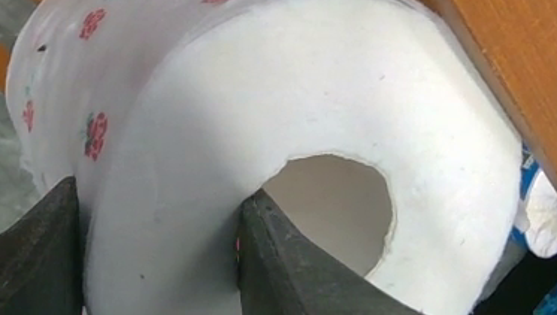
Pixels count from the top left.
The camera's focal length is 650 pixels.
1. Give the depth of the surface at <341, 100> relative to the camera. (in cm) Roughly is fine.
approx. 13 cm
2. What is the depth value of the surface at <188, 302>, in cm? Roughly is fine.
approx. 13 cm
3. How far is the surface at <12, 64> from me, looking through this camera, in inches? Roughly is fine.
approx. 8 in
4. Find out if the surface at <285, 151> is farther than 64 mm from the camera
yes
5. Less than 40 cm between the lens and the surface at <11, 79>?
yes
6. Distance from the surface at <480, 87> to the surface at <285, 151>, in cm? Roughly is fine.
approx. 5 cm
